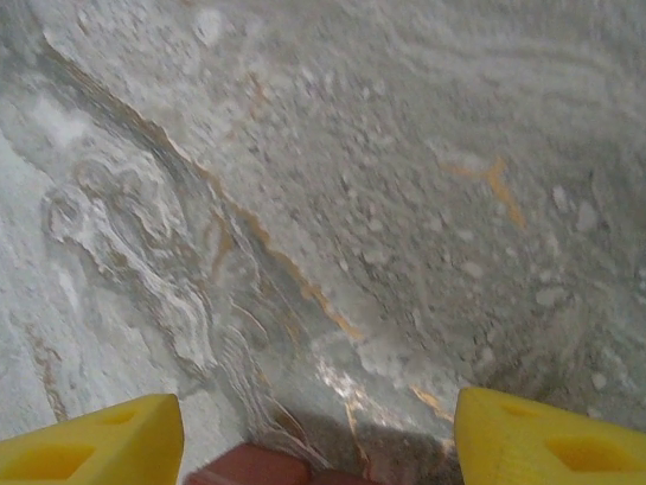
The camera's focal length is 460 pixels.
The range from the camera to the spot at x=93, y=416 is 7.9 cm.
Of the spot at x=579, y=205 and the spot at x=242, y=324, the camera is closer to the spot at x=579, y=205.
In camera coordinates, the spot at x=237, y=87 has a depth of 12.9 cm.
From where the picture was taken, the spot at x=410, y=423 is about 11.2 cm away.
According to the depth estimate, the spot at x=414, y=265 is 10.8 cm from the camera.
